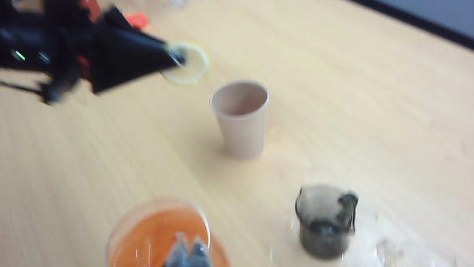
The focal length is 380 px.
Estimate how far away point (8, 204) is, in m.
0.515
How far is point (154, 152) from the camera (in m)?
0.553
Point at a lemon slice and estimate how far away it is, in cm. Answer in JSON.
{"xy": [188, 72], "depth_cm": 34.9}
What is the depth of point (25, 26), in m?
0.316
